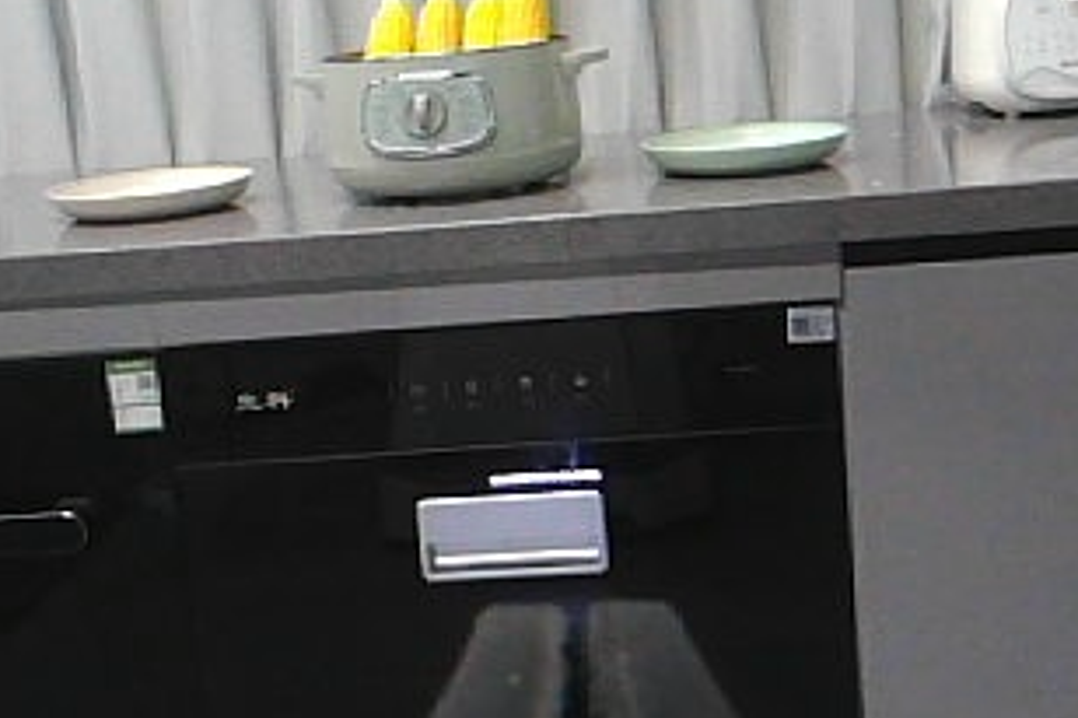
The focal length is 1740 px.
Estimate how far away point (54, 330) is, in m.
1.51
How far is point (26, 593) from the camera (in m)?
1.56
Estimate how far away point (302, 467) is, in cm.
152.5
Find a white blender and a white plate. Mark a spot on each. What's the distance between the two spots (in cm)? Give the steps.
White blender: at (1051, 19), depth: about 181.0 cm
White plate: at (148, 194), depth: about 161.7 cm
Offset across the image: about 90.7 cm
Depth offset = 181.0 - 161.7 = 19.3 cm
Straight-line distance = sqrt(offset across the image^2 + depth offset^2) = sqrt(90.7^2 + 19.3^2) = 92.7 cm
